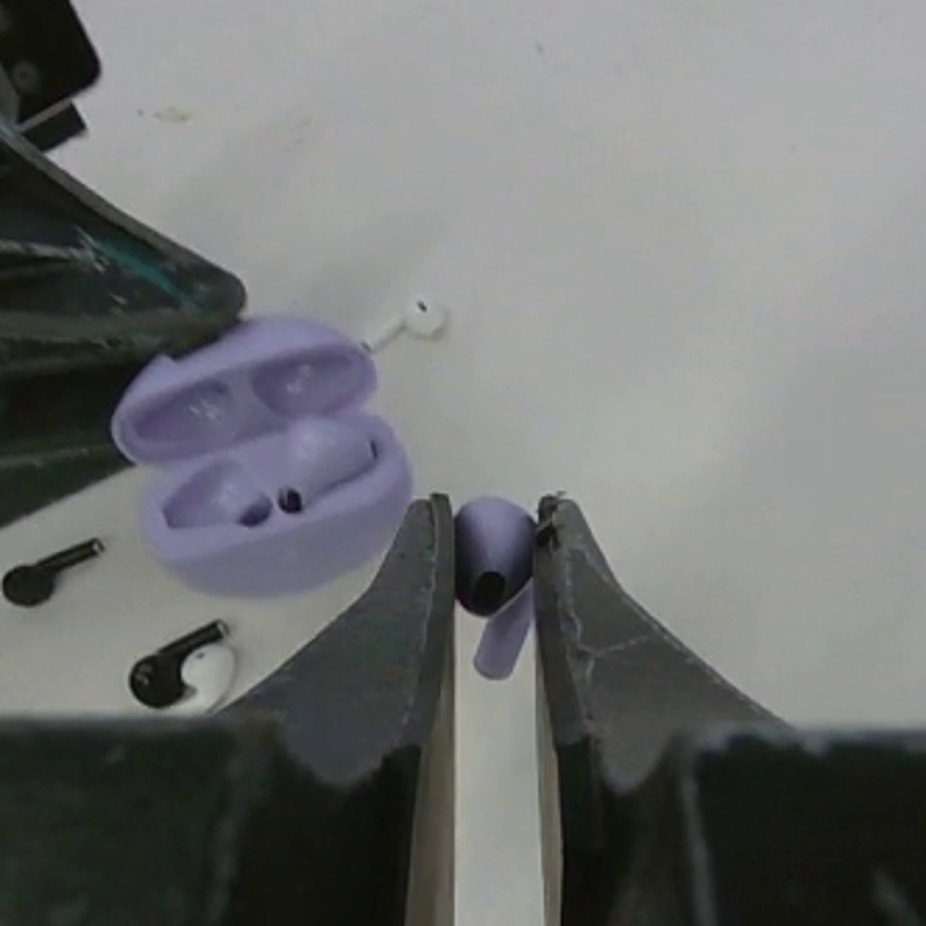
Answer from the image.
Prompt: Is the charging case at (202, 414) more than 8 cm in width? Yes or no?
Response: no

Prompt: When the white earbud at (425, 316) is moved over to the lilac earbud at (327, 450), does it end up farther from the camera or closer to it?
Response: closer

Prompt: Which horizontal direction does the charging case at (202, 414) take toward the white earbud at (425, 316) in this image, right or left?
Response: right

